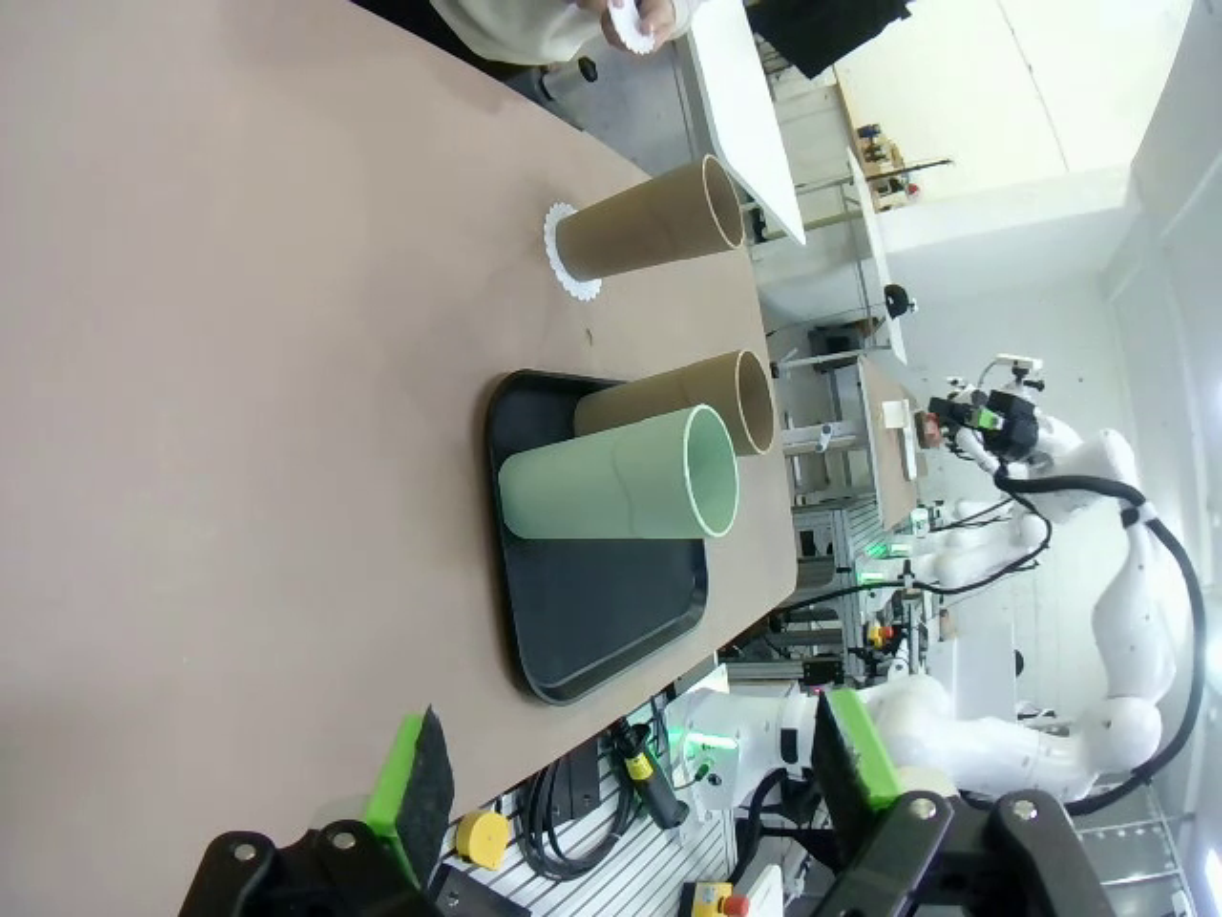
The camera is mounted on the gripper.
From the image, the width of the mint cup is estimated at 0.07m.
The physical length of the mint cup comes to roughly 0.17m.
